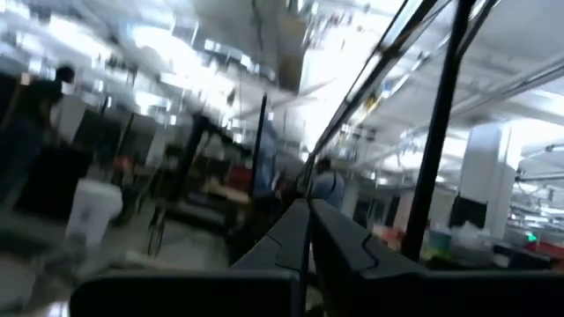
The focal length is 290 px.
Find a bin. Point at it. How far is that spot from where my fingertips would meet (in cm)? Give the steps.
Where the fingertips would meet: at (310, 211), depth: about 11.0 cm
Bin: at (97, 202), depth: about 339.7 cm
Forward = object depth - fingertip depth = 339.7 - 11.0 = 328.7 cm
Right of the fingertips: about -225.5 cm
Down from the fingertips: about 48.2 cm
Straight-line distance = sqrt(forward^2 + right^2 + down^2) = sqrt(328.7^2 + (-225.5)^2 + 48.2^2) = 401.5 cm
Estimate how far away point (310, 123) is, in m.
4.42
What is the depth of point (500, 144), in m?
2.56
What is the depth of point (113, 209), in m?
3.44
